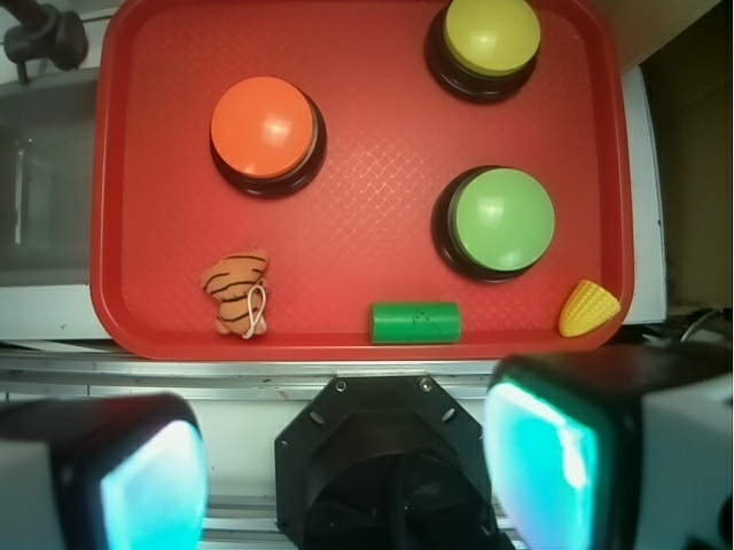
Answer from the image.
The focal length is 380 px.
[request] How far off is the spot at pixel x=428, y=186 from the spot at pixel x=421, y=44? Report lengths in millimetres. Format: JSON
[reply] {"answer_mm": 116}
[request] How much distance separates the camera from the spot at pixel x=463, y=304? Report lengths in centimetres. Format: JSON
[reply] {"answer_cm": 28.6}
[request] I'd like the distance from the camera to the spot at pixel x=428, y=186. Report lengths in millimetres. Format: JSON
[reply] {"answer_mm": 288}
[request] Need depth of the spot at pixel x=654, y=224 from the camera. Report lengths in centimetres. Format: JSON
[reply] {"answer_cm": 29.6}
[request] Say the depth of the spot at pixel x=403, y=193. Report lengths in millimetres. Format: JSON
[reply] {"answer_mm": 288}
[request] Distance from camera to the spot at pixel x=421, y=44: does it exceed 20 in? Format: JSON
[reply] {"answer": false}
